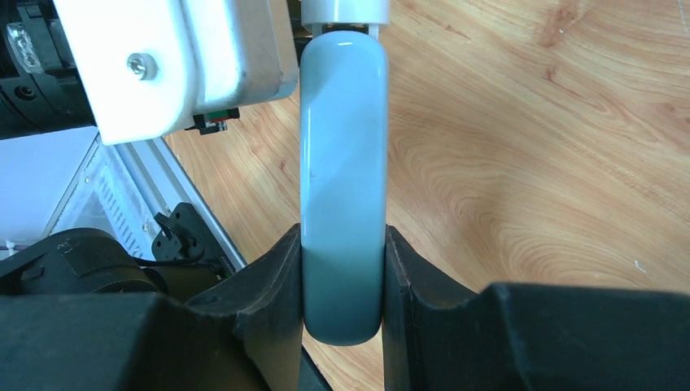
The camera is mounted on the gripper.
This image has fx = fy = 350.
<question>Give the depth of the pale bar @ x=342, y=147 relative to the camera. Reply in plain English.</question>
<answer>About 0.111 m from the camera.</answer>
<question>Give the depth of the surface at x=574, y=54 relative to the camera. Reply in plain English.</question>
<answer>About 0.205 m from the camera.</answer>
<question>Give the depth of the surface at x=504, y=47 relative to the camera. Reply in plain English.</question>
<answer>About 0.225 m from the camera.</answer>
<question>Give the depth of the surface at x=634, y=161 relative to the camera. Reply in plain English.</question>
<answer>About 0.185 m from the camera.</answer>
